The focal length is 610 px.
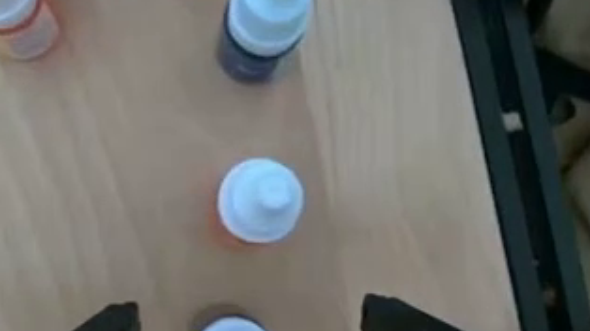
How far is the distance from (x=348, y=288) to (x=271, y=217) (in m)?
0.054

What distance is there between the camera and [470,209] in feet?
0.569

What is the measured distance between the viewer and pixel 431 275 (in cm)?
16.9

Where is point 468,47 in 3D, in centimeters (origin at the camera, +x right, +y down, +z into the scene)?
(4.6, -3.2, 18.0)

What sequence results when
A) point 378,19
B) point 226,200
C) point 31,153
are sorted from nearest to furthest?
point 226,200
point 31,153
point 378,19

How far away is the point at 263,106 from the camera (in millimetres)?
165

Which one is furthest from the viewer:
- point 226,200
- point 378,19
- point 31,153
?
point 378,19

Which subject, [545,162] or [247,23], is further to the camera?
[545,162]

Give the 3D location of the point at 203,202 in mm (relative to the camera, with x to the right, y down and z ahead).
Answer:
(-24, 10, 159)

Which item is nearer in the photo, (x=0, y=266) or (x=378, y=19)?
(x=0, y=266)

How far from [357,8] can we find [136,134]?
0.069m

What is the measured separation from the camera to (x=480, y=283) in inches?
6.75

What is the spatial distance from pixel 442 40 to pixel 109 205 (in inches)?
3.97

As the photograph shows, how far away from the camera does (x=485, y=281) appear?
17.2 centimetres

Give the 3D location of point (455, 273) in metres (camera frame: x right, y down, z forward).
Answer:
(0.042, 0.029, 0.170)

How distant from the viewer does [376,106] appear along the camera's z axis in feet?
0.563

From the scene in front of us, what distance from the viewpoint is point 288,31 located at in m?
0.131

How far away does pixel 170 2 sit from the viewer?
0.163 metres

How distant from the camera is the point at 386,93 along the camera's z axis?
173 mm

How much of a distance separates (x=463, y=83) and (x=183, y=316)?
99 mm

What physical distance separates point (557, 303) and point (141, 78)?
5.05 inches

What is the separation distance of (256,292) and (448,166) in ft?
0.204

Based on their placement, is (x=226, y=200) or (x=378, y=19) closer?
(x=226, y=200)
